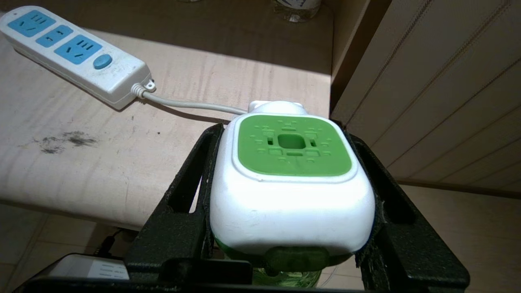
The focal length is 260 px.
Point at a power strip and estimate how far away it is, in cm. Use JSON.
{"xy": [57, 44], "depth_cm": 26.8}
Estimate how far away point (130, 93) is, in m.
0.27
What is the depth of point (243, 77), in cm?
30.5
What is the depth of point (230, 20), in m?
0.35
